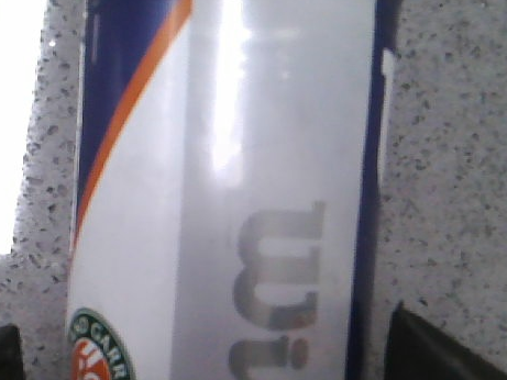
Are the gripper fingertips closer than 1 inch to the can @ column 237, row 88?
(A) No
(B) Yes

A

